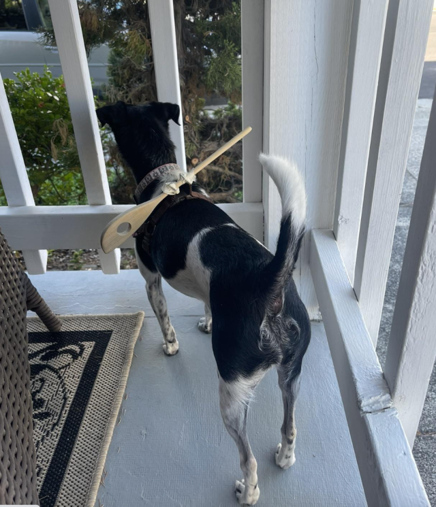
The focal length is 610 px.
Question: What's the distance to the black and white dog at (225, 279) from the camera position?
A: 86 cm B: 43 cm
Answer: A

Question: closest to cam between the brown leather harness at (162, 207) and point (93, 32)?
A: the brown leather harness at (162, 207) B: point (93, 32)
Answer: A

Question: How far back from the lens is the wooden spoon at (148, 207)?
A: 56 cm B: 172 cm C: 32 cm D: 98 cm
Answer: D

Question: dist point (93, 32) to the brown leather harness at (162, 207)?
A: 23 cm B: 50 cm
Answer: B

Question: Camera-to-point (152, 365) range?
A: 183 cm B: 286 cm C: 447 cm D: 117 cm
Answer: D

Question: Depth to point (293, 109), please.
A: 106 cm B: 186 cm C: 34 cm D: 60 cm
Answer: A

